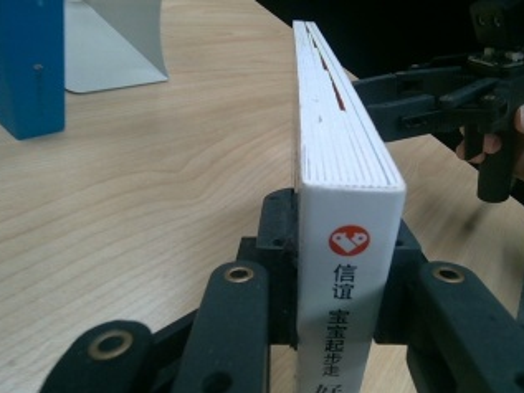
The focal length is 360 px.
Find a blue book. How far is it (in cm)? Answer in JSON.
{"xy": [0, 37], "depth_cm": 17.0}
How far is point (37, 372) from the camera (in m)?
0.142
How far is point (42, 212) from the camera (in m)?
0.187
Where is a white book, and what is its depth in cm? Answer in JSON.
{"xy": [351, 185], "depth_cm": 6.4}
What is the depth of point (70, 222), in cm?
19.0
